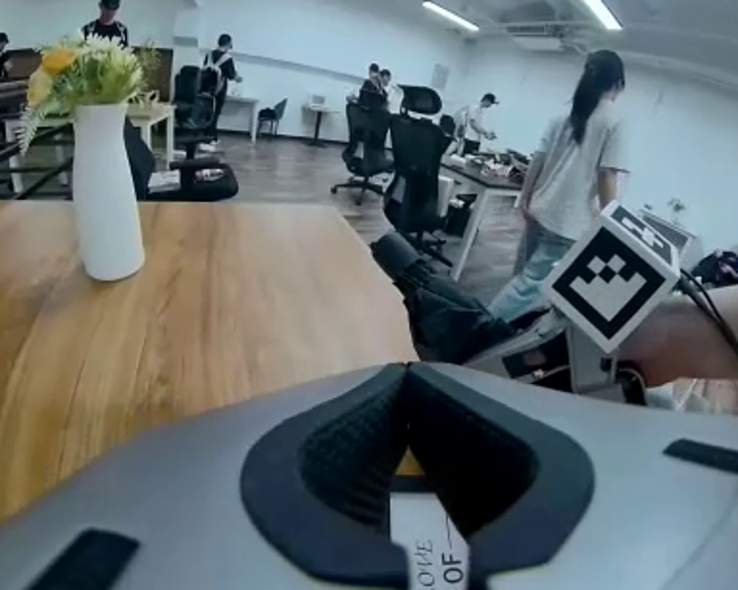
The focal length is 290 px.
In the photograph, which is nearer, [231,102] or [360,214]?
[360,214]

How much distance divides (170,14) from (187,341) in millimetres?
5938

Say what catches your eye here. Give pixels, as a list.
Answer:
- umbrella [435, 300]

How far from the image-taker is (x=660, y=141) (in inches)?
105.64

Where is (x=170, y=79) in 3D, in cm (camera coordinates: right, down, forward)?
(-358.0, -346.1, 359.9)

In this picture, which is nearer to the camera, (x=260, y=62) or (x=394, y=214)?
(x=394, y=214)

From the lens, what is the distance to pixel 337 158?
4549mm

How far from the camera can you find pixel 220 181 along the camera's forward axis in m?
1.536

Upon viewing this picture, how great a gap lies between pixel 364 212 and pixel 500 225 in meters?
1.791

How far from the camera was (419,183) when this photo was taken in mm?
1618

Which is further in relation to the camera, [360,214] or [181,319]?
[360,214]

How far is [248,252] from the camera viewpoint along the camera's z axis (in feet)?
1.631

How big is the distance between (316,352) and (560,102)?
19.244 feet

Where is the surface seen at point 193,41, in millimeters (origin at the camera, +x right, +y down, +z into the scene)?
(-3123, -4011, 3288)

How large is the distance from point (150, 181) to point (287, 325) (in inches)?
65.41

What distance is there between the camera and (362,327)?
40.8 centimetres

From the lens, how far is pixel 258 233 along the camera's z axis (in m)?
0.560

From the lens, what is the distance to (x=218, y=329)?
34.8 centimetres
